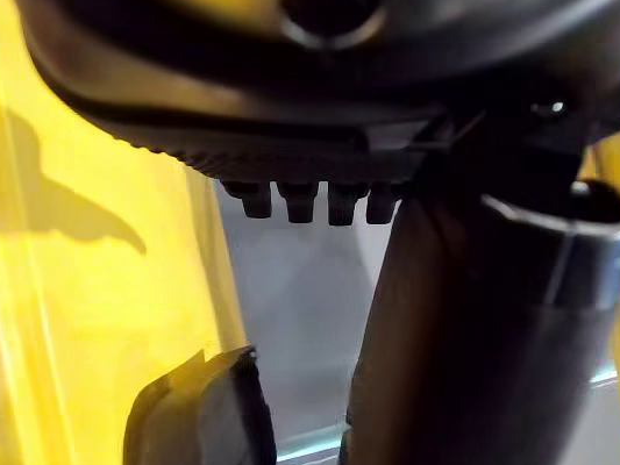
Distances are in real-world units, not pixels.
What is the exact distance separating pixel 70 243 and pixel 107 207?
0.05 meters

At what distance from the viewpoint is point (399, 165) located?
64 millimetres

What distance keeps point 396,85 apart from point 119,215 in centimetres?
21.2

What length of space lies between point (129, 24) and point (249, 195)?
0.240 feet

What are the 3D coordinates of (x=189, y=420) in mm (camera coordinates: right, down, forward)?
(-37, 58, 103)

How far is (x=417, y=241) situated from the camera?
5.4 cm

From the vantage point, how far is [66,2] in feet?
0.14

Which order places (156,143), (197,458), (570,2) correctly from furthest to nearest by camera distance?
(197,458) > (156,143) > (570,2)

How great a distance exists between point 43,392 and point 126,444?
52 mm

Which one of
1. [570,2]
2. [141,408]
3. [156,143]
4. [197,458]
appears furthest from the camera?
[141,408]

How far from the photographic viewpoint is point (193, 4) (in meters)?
0.04

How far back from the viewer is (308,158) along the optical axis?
64mm

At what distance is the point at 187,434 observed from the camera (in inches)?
4.00

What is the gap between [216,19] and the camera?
0.138ft

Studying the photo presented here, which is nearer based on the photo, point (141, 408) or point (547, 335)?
point (547, 335)

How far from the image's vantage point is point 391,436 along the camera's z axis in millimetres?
57

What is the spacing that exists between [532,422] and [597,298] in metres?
0.02

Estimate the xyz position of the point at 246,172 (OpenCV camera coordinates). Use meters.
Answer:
(-0.013, -0.012, 0.074)

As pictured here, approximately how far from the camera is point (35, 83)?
16.0 cm

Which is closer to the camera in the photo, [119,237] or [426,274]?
[426,274]

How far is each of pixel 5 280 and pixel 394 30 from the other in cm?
14.1

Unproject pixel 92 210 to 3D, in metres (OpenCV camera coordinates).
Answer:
(-0.114, -0.011, 0.185)
